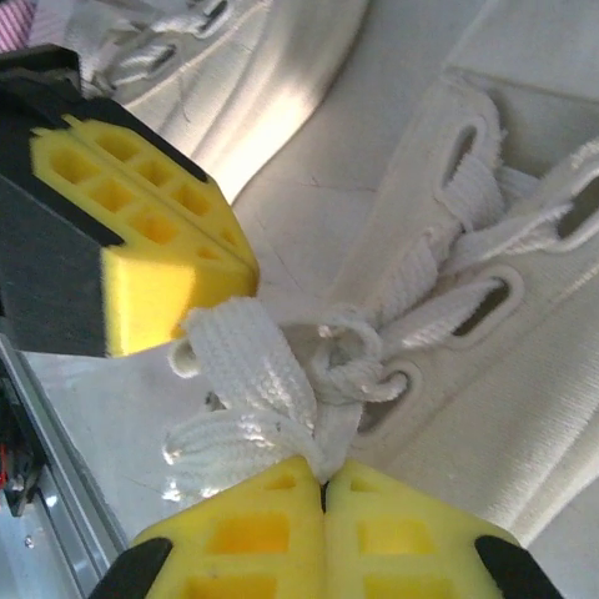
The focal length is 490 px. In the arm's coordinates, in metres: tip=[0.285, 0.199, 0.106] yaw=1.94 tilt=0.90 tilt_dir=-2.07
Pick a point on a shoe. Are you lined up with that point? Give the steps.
Shoe: at (225, 75)
Where the gripper would land, going straight down: (405, 465)
Error right in the image ≈ -0.092 m
Error up in the image ≈ 0.156 m
Image right, in the arm's axes = (cos(yaw), sin(yaw)) = (cos(1.94), sin(1.94)) = (-0.361, 0.933)
Image up, in the arm's axes = (-sin(yaw), cos(yaw)) = (-0.933, -0.361)
Move = error right × image right + error up × image up = -0.092 × (-0.361, 0.933) + 0.156 × (-0.933, -0.361) = (-0.112, -0.142) m
Target = tip + move = (0.285, 0.199) + (-0.112, -0.142) = (0.173, 0.057) m
Distance to move = √((-0.112)² + (-0.142)²) = 0.181 m
Lined up (within 0.02 m)? 0.181 ≥ 0.02, so no
